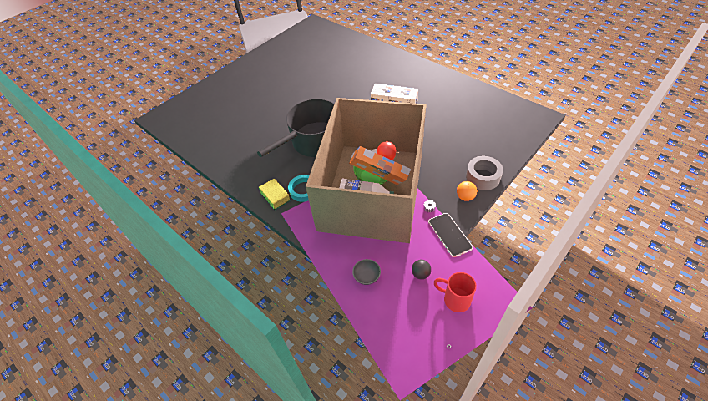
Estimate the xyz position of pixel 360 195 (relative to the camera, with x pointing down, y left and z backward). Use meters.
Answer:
(-0.015, -0.017, -1.157)

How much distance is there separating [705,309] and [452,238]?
1352mm

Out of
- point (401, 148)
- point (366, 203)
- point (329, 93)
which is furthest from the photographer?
point (329, 93)

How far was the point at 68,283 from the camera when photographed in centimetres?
208.1

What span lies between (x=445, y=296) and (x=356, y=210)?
344 millimetres

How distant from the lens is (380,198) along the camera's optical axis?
1151 mm

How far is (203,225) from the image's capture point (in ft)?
7.391

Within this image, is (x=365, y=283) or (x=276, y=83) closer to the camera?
(x=365, y=283)

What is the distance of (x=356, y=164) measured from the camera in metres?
1.332

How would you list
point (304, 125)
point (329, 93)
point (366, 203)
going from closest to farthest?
point (366, 203), point (304, 125), point (329, 93)

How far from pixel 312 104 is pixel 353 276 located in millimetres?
729

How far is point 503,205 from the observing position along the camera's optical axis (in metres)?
2.208

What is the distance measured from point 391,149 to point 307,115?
1.600ft

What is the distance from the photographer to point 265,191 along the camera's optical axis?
1.421 meters

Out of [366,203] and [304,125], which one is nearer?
[366,203]

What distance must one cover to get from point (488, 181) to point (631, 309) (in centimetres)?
102.7

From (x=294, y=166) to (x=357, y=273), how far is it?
0.510m

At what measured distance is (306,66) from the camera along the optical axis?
1.936m

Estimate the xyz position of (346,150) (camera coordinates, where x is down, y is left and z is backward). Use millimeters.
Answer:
(-185, 26, -1564)

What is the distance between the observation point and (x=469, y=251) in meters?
1.262

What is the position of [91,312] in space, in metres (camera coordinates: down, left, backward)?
(0.528, 1.235, -1.973)

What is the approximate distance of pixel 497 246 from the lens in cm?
205.8

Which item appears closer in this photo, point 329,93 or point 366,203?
point 366,203
